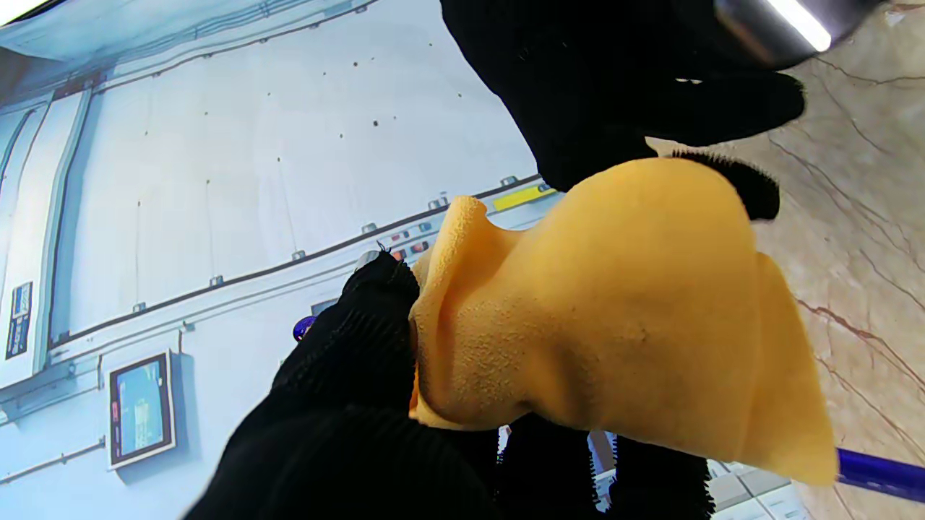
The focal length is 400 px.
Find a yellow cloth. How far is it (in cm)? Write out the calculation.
Location: (608, 320)
Endpoints: (615, 432), (657, 158)
Size in the image = √((657 - 615)² + (432 - 158)²) = 277 px
Actual size ≈ 5.7 cm
Distance = focal length × actual size / size in the image = 400 × 5.7 / 277 = 8.2 cm
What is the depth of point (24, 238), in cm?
57.1
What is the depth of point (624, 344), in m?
0.078
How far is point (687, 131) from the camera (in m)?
0.134
